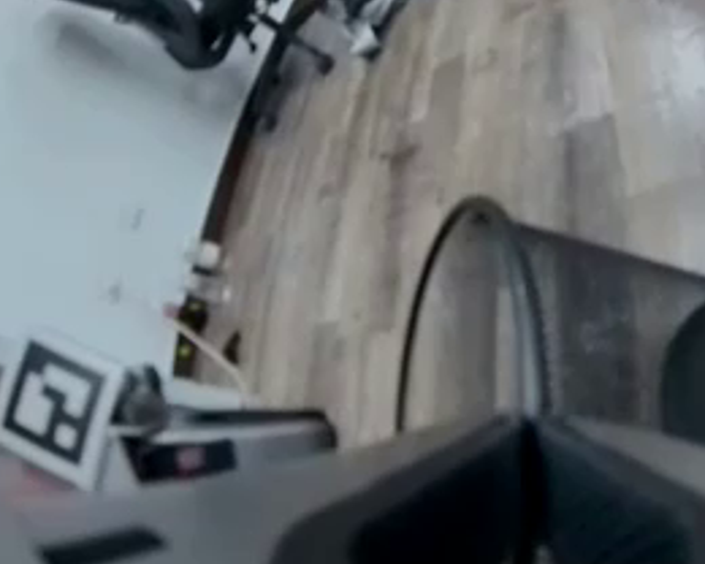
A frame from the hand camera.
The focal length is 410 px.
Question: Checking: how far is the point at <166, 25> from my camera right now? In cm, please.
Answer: 129.5

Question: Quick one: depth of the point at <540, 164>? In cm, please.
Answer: 51.9

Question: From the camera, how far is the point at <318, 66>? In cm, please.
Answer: 137.2

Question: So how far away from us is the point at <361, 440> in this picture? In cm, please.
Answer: 72.2

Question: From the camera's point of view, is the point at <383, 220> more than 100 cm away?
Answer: no

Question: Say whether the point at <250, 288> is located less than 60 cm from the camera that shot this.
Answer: no

